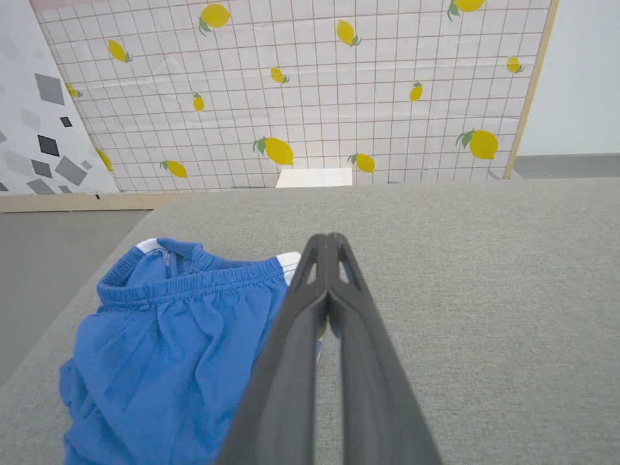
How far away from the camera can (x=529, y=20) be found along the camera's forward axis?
0.670 metres

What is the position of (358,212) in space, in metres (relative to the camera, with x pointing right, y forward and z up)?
(0.059, 0.380, 0.025)

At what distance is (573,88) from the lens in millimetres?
896

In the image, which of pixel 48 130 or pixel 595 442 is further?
pixel 48 130

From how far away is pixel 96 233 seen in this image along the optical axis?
41.46 inches

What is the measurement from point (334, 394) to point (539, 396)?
13.2 centimetres

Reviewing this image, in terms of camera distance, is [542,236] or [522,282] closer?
[522,282]

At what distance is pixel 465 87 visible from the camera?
2.521 feet

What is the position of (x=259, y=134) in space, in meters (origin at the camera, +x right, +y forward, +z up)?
(-0.143, 0.893, 0.285)

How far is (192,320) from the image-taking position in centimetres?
21.8

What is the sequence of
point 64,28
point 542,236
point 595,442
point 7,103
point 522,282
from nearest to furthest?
point 595,442
point 522,282
point 542,236
point 64,28
point 7,103

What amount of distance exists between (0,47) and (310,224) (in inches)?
41.15

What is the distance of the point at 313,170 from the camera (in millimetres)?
942

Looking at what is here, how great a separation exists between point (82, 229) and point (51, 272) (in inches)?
7.84

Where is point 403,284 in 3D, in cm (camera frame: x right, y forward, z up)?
(8.4, 28.0, -4.6)

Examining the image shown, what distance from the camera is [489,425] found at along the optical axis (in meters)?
0.190

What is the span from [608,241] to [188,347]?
39.1cm

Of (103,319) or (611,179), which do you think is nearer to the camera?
(103,319)

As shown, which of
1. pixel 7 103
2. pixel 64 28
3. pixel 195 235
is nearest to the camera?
pixel 195 235

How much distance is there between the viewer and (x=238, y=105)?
844mm

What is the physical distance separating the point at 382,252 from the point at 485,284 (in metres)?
0.095

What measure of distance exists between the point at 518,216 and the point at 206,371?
34.8 cm

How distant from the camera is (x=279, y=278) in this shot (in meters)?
0.245
